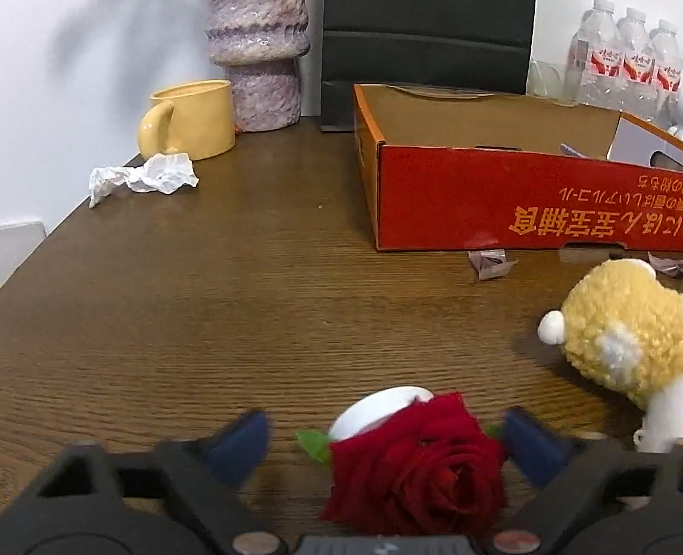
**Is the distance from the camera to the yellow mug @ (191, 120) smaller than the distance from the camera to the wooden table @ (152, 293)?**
No.

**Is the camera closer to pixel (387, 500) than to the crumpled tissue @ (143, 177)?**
Yes.

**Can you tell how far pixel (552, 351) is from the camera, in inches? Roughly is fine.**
Pixel (552, 351) sits about 8 inches away.

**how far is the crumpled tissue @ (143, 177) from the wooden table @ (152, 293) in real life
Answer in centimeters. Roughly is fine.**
Estimated: 18 centimeters.

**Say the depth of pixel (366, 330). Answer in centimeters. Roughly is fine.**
Looks like 22 centimeters.

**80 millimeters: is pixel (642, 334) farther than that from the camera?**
Yes.

